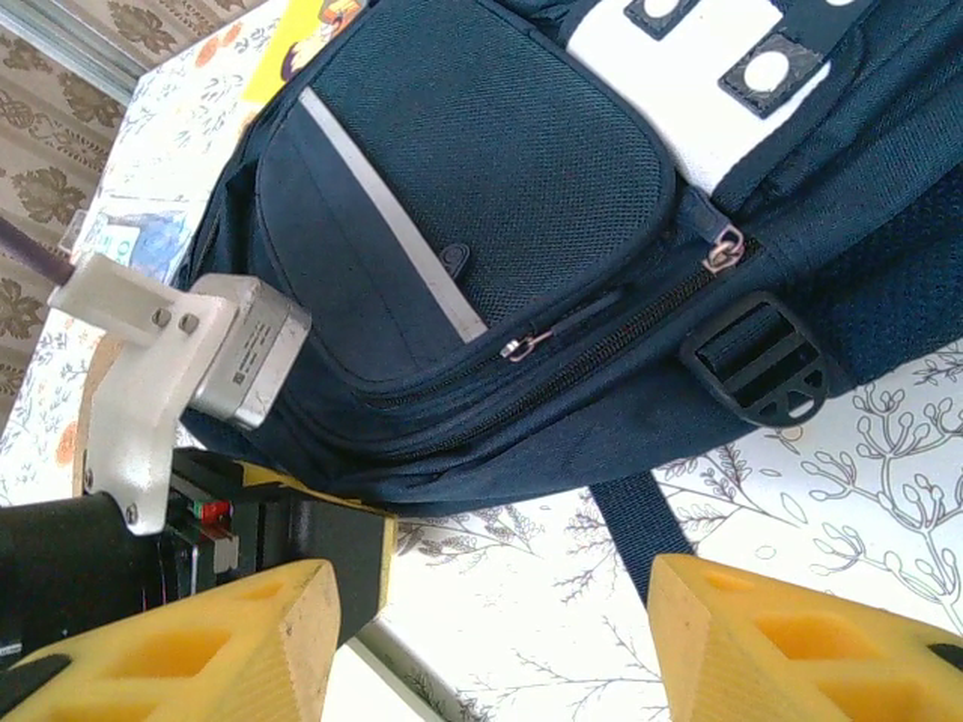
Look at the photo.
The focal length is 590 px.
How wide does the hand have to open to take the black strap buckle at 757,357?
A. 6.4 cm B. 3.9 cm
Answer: B. 3.9 cm
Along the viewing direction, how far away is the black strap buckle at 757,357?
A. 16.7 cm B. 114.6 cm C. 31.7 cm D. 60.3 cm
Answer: A. 16.7 cm
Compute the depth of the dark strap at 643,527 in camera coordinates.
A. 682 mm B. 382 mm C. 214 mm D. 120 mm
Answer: C. 214 mm
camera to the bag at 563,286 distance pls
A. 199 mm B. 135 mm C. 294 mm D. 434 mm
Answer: A. 199 mm
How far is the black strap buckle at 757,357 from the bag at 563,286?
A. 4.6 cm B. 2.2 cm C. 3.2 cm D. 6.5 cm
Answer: D. 6.5 cm
